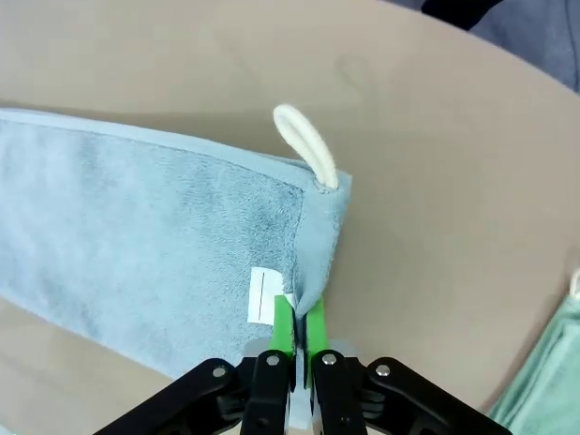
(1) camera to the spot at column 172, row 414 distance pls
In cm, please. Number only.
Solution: 7.6
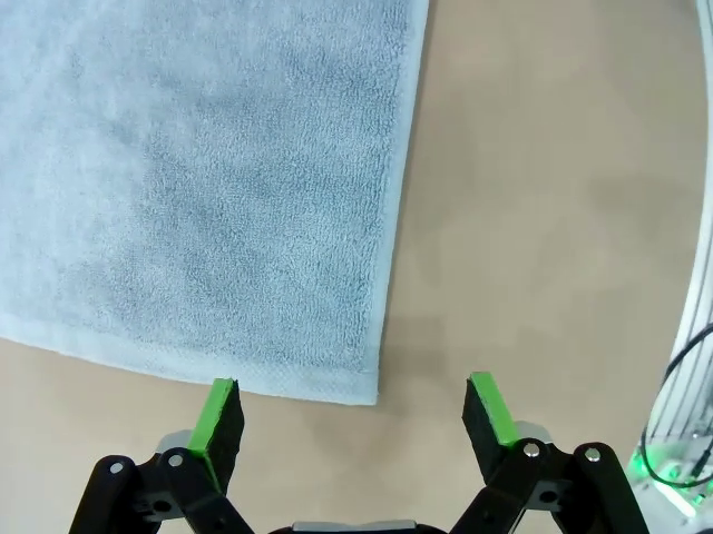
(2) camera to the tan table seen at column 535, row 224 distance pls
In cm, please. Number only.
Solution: 17.1
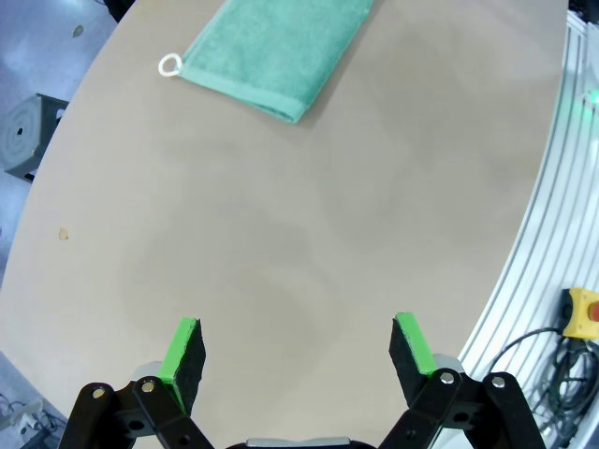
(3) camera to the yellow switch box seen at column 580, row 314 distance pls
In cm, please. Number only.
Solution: 38.7
